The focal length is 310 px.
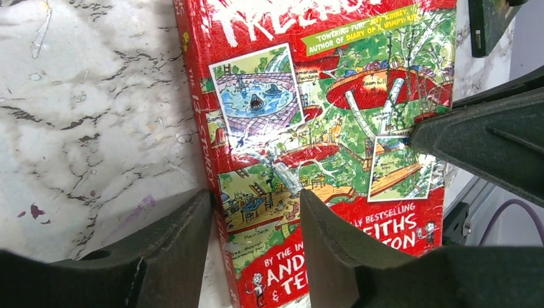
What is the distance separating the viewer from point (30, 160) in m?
0.104

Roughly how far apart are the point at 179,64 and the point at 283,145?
0.191ft

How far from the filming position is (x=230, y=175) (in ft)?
0.456

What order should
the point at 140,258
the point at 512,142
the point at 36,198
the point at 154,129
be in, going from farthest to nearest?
the point at 512,142 → the point at 154,129 → the point at 36,198 → the point at 140,258

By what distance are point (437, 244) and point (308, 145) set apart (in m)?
0.120

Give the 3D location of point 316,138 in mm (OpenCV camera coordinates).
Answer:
(22, -7, 152)

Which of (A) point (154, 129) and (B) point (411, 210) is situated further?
(B) point (411, 210)

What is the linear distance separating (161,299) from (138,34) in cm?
9.6

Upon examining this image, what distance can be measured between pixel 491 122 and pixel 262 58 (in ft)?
0.386

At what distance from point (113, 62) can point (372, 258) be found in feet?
0.362

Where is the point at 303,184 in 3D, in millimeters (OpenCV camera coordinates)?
(16, 15, 156)

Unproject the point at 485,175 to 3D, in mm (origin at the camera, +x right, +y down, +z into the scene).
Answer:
(111, 11, 160)

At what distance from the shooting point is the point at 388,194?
6.95 inches

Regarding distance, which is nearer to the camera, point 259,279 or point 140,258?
point 140,258

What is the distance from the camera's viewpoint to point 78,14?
106 millimetres

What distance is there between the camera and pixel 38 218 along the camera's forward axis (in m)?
0.108

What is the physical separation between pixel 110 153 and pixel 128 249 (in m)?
0.057

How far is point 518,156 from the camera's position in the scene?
15.4 cm

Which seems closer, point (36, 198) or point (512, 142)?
point (36, 198)

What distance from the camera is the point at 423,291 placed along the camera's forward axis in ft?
0.130

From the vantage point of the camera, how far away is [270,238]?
0.156 m

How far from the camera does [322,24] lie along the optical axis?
0.139 meters

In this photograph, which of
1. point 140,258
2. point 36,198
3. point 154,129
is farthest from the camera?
point 154,129
